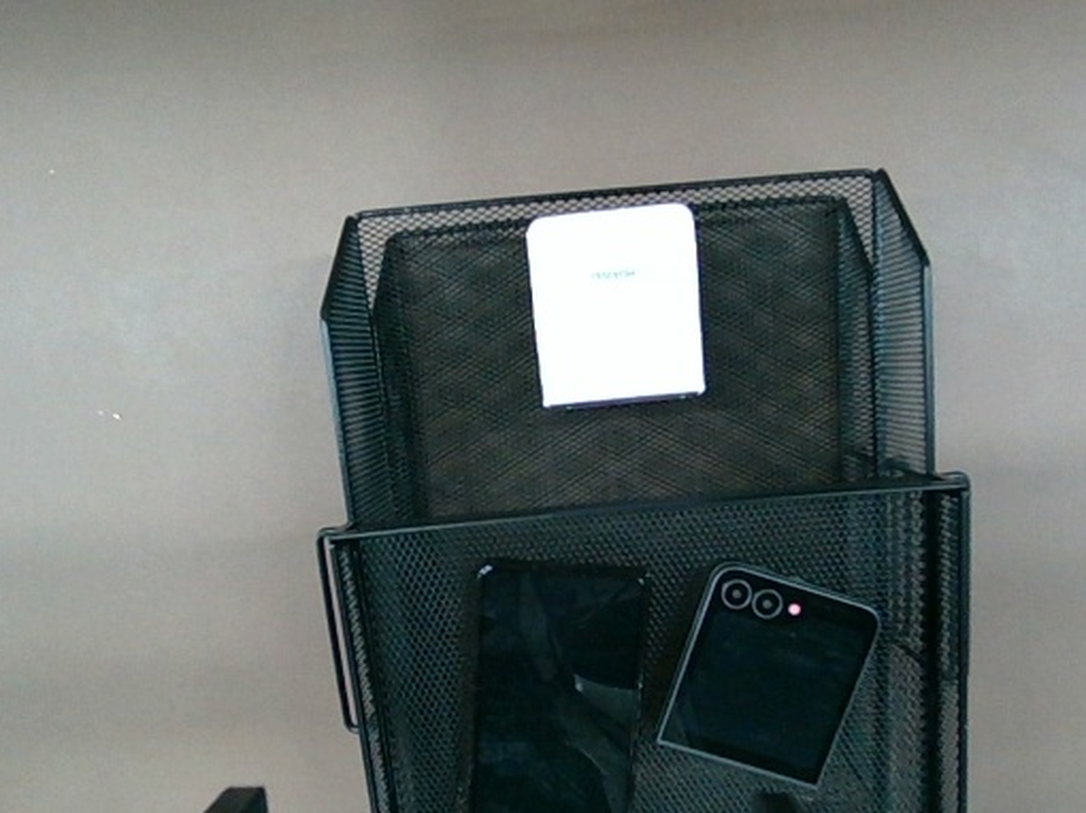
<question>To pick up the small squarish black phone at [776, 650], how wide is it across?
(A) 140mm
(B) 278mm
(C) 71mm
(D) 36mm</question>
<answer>C</answer>
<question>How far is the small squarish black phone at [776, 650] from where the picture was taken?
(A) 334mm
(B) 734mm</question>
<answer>A</answer>
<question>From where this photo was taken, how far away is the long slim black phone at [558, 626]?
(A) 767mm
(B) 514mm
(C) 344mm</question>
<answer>C</answer>
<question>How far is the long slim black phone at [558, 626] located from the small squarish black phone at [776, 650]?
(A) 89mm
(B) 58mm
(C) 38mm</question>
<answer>A</answer>
